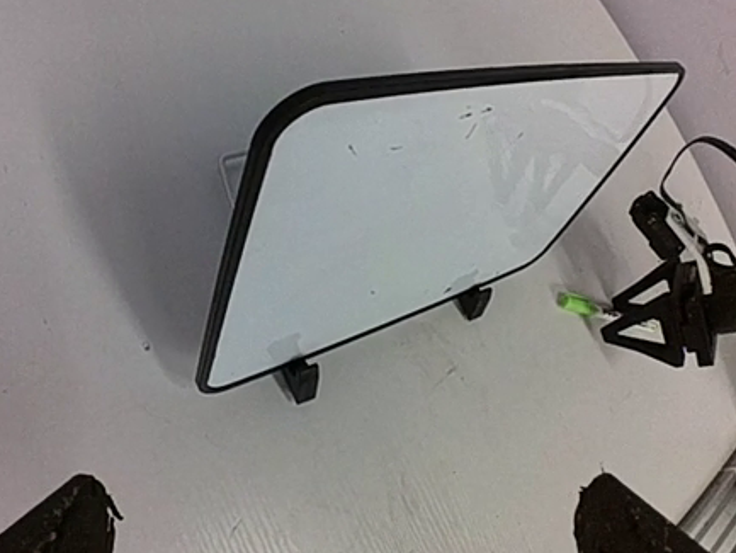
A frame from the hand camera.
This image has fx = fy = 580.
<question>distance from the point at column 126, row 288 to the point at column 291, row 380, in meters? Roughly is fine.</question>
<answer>roughly 0.12 m</answer>
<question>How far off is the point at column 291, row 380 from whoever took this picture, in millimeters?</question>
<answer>349 mm.</answer>
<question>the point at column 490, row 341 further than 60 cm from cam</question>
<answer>no</answer>
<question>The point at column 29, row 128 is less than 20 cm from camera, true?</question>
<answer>no</answer>
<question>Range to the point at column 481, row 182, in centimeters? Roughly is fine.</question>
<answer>About 28 cm.</answer>
